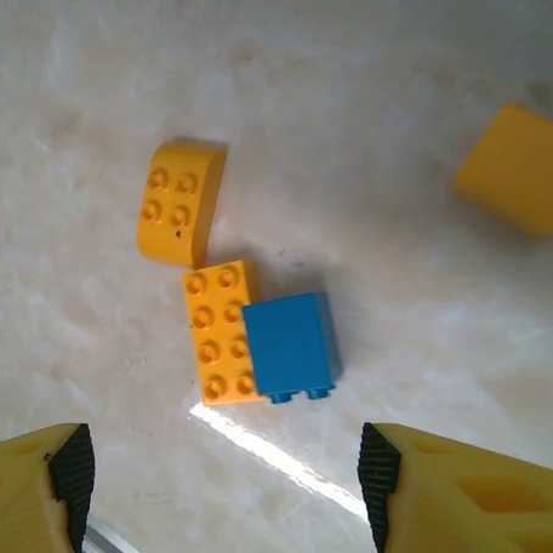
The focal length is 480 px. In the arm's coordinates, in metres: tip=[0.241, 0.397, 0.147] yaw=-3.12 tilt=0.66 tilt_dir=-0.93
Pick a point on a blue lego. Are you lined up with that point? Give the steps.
Blue lego: pixel (295, 355)
Spot straight below the gripper: (333, 373)
Gap right in the image ≈ -0.015 m
Gap up in the image ≈ 0.006 m
Image right, in the arm's axes = (cos(yaw), sin(yaw)) = (cos(-3.12), sin(-3.12)) = (-1.000, -0.022)
Image up, in the arm's axes = (-sin(yaw), cos(yaw)) = (0.022, -1.000)
Move = gap right × image right + gap up × image up = -0.015 × (-1.000, -0.022) + 0.006 × (0.022, -1.000) = (0.015, -0.006) m
New position = tip + move = (0.241, 0.397) + (0.015, -0.006) = (0.256, 0.391) m
Length of the move = √(0.015² + (-0.006)²) = 0.016 m
Lined up (within 0.02 m)? 0.016 < 0.02, so yes
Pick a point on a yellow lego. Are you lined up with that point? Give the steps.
Yellow lego: pixel (530, 171)
Spot straight below the gripper: (333, 373)
Gap right in the image ≈ 0.070 m
Gap up in the image ≈ 0.073 m
Image right, in the arm's axes = (cos(yaw), sin(yaw)) = (cos(-3.12), sin(-3.12)) = (-1.000, -0.022)
Image up, in the arm's axes = (-sin(yaw), cos(yaw)) = (0.022, -1.000)
Move = gap right × image right + gap up × image up = 0.070 × (-1.000, -0.022) + 0.073 × (0.022, -1.000) = (-0.068, -0.075) m
New position = tip + move = (0.241, 0.397) + (-0.068, -0.075) = (0.173, 0.322) m
Length of the move = √((-0.068)² + (-0.075)²) = 0.101 m
Lined up (within 0.02 m)? 0.101 ≥ 0.02, so no
